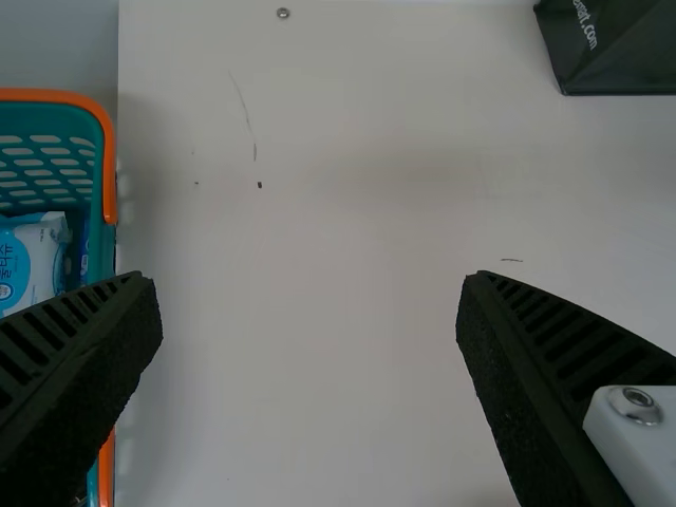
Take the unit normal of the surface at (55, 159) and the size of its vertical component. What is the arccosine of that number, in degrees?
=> 83°
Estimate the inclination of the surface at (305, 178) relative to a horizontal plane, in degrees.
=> 0°
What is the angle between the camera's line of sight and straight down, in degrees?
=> 18°
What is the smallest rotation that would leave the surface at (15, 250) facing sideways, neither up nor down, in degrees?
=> 78°
